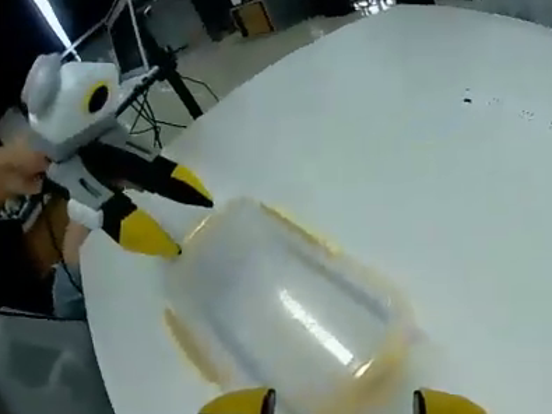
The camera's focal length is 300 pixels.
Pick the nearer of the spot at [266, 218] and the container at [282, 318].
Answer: the container at [282, 318]
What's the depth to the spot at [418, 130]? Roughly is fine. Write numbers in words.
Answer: twelve inches
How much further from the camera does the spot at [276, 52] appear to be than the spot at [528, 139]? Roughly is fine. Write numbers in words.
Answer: one hundred eighteen inches
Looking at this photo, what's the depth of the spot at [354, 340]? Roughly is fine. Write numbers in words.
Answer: eight inches
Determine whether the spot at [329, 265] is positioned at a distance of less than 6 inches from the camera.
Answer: no
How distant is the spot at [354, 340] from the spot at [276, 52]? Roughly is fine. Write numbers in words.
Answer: one hundred forty-three inches
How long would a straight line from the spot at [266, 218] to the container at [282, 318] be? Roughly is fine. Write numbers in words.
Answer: five inches
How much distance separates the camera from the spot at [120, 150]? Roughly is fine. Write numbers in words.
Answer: ten inches
